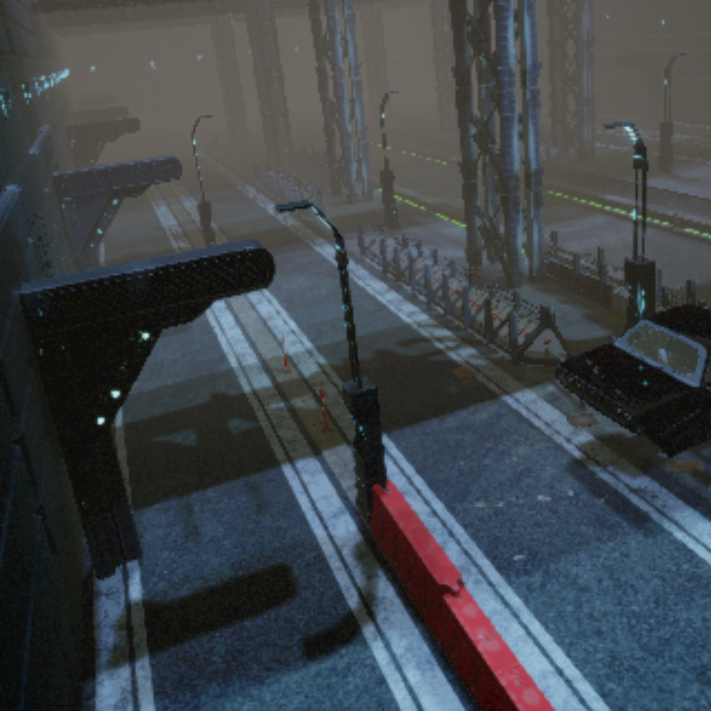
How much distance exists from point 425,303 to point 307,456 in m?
8.30

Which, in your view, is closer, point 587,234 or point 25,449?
point 25,449

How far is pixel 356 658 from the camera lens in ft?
33.4

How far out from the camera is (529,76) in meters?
19.2

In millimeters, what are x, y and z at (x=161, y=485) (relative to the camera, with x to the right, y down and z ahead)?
(-3735, 2402, 14550)

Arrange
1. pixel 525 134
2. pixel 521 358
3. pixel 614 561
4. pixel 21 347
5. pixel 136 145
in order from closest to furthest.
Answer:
pixel 21 347 < pixel 614 561 < pixel 521 358 < pixel 525 134 < pixel 136 145

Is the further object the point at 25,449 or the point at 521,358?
the point at 521,358

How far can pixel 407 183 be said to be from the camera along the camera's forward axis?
1711 inches

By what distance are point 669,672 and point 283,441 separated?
8.52m

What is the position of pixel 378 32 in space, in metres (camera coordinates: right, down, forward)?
(2.15, -29.45, 61.04)

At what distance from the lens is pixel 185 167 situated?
51.7m

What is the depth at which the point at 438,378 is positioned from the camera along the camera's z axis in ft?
56.1

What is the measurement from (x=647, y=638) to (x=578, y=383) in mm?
4382

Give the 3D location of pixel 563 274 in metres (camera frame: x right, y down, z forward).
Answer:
(6.38, -2.57, 21.23)

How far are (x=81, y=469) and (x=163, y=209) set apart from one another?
96.8 feet

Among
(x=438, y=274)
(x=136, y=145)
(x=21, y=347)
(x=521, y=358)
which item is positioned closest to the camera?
(x=21, y=347)

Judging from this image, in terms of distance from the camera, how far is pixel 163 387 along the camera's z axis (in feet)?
60.7

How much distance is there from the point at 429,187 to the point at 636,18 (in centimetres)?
2271

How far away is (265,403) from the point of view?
17.1 m

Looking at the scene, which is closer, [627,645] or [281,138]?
[627,645]

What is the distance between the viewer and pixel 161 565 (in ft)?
40.8

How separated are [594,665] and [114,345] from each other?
795 centimetres

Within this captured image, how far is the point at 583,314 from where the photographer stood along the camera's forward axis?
19.4 metres
